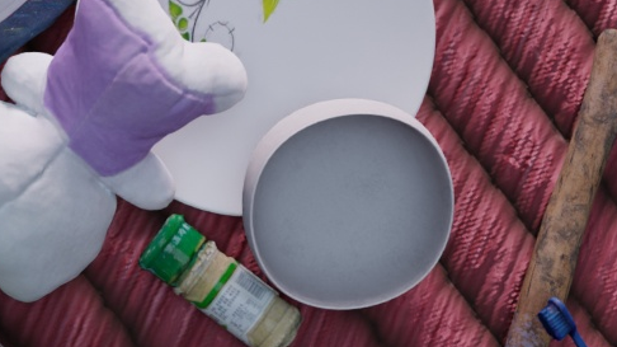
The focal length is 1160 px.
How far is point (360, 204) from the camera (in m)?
0.707
